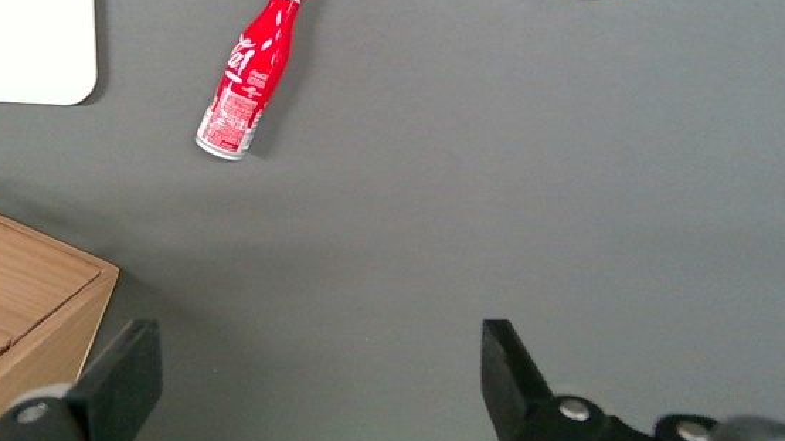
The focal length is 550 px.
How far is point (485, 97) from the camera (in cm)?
55.1
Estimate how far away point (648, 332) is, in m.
0.593
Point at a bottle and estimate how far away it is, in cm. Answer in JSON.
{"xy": [260, 57], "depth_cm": 51.3}
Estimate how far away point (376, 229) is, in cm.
58.1
